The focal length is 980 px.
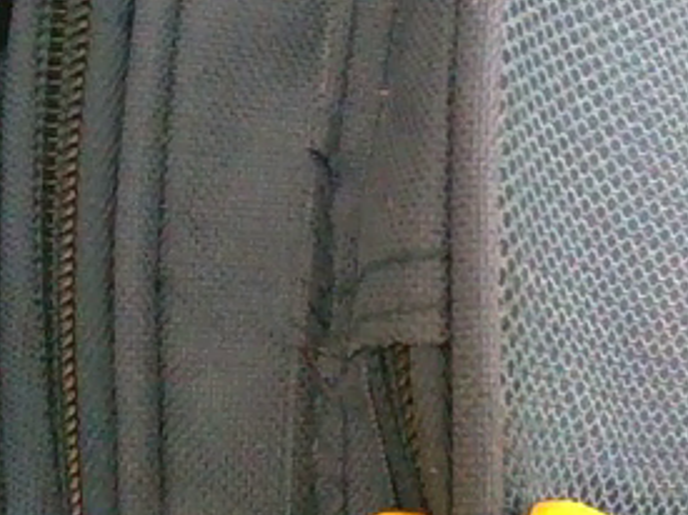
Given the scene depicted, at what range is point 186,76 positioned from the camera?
4.72 inches

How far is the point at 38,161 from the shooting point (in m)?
0.12

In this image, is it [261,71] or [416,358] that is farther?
[261,71]

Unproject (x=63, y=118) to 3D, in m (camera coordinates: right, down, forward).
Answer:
(-0.033, -0.017, 0.120)

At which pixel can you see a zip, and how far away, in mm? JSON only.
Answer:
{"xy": [66, 106], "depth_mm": 120}

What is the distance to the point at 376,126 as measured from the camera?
110 millimetres

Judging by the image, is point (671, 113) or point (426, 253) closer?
point (426, 253)

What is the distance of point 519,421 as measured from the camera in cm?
9.7

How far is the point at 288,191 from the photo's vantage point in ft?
0.40

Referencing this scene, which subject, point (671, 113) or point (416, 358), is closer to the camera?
point (416, 358)

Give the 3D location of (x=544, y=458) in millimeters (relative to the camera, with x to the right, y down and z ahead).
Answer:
(21, 21, 100)

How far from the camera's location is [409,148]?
0.10m

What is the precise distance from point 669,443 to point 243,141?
64 millimetres

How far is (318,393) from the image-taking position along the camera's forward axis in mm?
115

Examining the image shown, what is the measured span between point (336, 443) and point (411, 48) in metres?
0.04

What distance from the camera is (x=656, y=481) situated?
0.11 meters

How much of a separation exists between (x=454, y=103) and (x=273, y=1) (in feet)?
0.12

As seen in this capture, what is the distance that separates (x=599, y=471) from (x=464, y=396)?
0.03 meters
